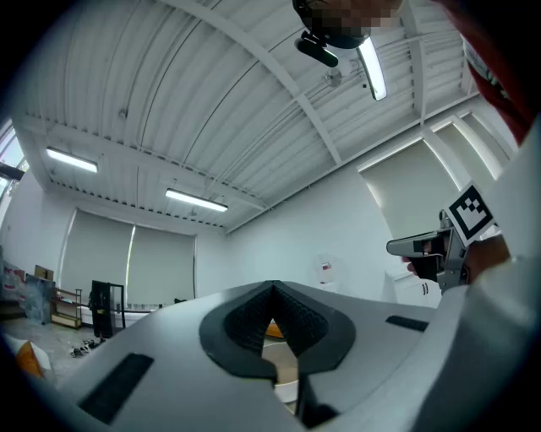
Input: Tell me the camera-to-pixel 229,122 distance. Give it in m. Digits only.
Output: 1.35
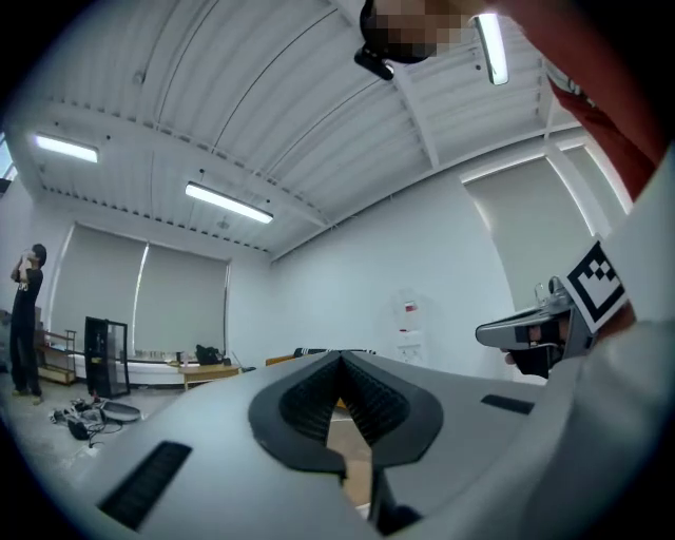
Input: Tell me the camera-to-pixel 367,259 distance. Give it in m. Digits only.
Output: 2.22
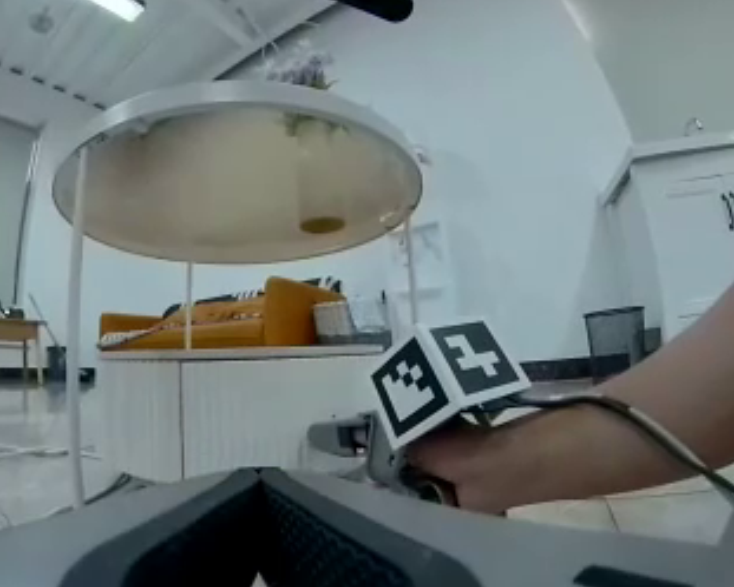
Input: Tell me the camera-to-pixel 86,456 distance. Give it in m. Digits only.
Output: 0.51
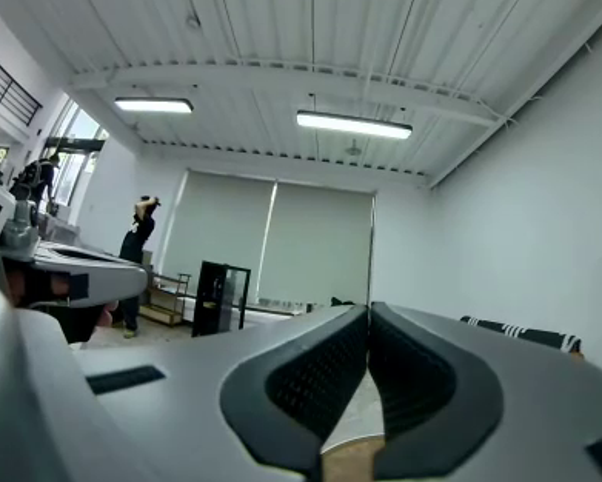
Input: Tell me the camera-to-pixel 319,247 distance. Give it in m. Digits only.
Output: 3.80
